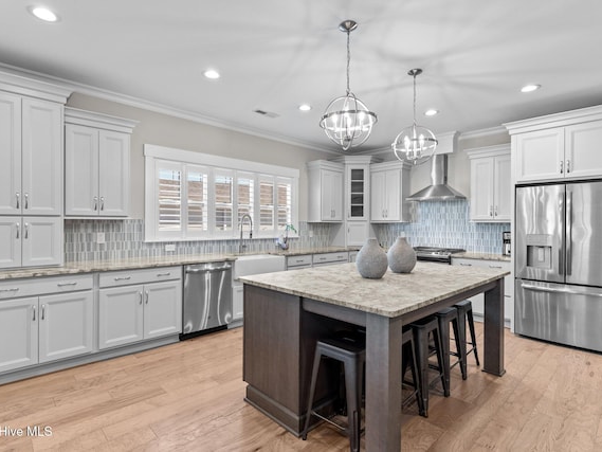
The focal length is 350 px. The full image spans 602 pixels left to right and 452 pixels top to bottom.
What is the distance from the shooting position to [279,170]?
18.0 ft

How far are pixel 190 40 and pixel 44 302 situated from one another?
2453 millimetres

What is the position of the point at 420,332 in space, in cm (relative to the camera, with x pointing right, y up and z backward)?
(82, -73, -243)

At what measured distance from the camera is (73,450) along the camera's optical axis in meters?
1.99

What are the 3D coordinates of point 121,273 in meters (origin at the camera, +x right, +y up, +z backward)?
(-1.73, -0.46, -3.34)

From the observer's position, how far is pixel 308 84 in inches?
138

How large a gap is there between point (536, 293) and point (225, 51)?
13.5 ft

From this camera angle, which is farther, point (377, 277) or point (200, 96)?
point (200, 96)

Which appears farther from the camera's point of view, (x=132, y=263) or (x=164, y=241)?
(x=164, y=241)

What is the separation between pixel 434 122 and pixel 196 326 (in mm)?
4006

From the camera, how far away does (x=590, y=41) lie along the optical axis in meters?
2.68

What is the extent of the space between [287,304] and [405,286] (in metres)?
0.79

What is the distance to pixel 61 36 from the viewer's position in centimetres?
259

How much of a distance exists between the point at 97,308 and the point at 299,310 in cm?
214

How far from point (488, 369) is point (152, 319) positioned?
10.5 feet

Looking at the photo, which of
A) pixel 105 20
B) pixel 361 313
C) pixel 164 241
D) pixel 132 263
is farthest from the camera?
pixel 164 241

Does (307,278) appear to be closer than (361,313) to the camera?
No

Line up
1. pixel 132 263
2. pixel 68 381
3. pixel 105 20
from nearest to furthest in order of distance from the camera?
pixel 105 20, pixel 68 381, pixel 132 263

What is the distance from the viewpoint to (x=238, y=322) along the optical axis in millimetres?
4415

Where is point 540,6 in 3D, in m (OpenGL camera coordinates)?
(1.51, 1.38, -2.25)

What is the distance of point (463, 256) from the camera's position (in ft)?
15.6

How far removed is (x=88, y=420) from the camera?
7.53ft

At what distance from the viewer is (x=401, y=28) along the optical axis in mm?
2487
